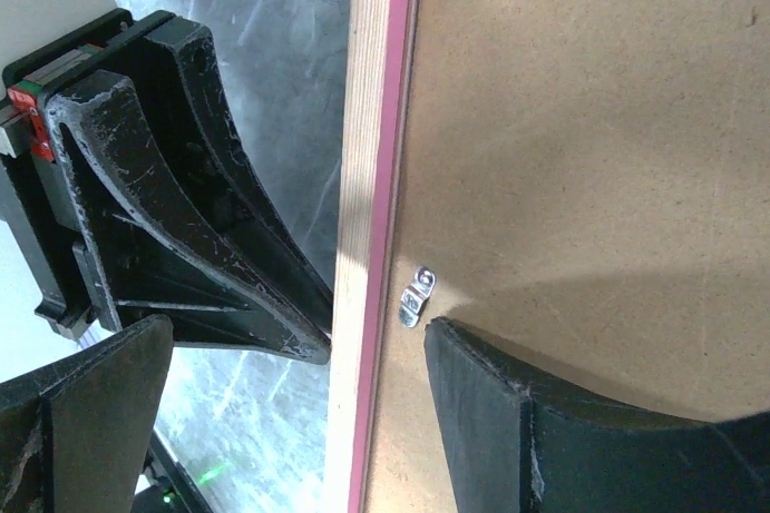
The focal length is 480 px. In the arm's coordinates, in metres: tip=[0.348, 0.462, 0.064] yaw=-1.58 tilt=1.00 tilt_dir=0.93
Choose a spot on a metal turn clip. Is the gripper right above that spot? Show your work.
Metal turn clip: pixel (417, 296)
Spot straight below the gripper: (370, 300)
Error right in the picture: about 0.017 m
Error up in the picture: about 0.005 m
Picture right, in the arm's axes = (cos(yaw), sin(yaw)) = (cos(-1.58), sin(-1.58)) = (-0.009, -1.000)
Picture up, in the arm's axes = (-sin(yaw), cos(yaw)) = (1.000, -0.009)
Move = error right * picture right + error up * picture up = 0.017 * (-0.009, -1.000) + 0.005 * (1.000, -0.009) = (0.005, -0.017) m
New position = tip + move = (0.348, 0.462) + (0.005, -0.017) = (0.353, 0.445) m
Length of the move = sqrt(0.005^2 + (-0.017)^2) = 0.018 m
Lined up (within 0.02 m)? 0.018 < 0.02, so yes
